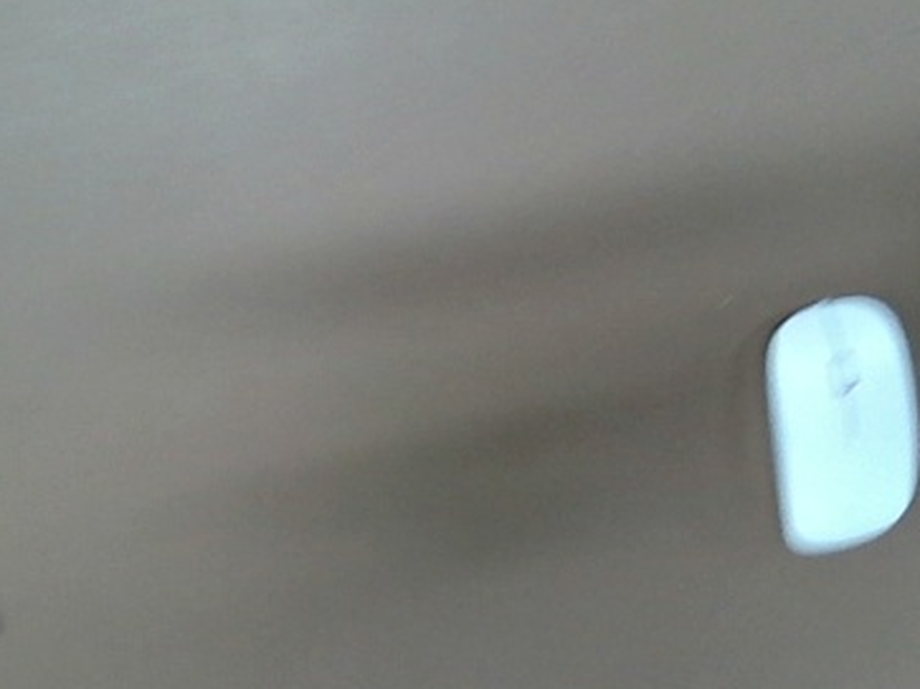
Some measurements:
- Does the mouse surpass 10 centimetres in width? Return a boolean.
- False
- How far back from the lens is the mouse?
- 41.7 centimetres
